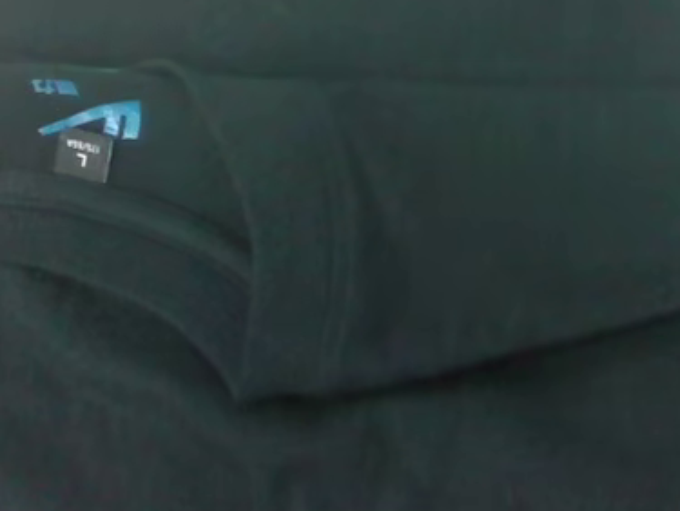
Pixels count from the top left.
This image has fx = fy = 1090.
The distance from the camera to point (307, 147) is 30.1 centimeters.
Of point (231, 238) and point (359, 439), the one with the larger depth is point (231, 238).
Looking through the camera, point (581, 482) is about 23.2 centimeters away.
